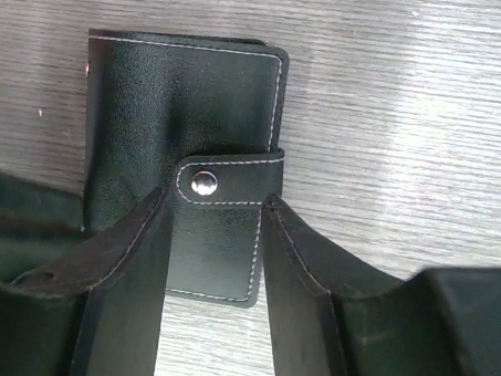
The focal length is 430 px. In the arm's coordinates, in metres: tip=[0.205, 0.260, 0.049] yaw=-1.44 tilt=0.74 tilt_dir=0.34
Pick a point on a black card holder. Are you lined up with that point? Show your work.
Black card holder: at (185, 107)
Where the gripper would land, going straight down: (222, 193)
Error right in the image ≈ -0.014 m
Error up in the image ≈ 0.032 m
Image right, in the arm's axes = (cos(yaw), sin(yaw)) = (cos(-1.44), sin(-1.44)) = (0.130, -0.991)
Image up, in the arm's axes = (-sin(yaw), cos(yaw)) = (0.991, 0.130)
Move = error right × image right + error up × image up = -0.014 × (0.130, -0.991) + 0.032 × (0.991, 0.130) = (0.030, 0.018) m
Goal = tip + move = (0.205, 0.260) + (0.030, 0.018) = (0.235, 0.278) m
Length of the move = √(0.030² + 0.018²) = 0.035 m
Lined up (within 0.02 m)? 0.035 ≥ 0.02, so no
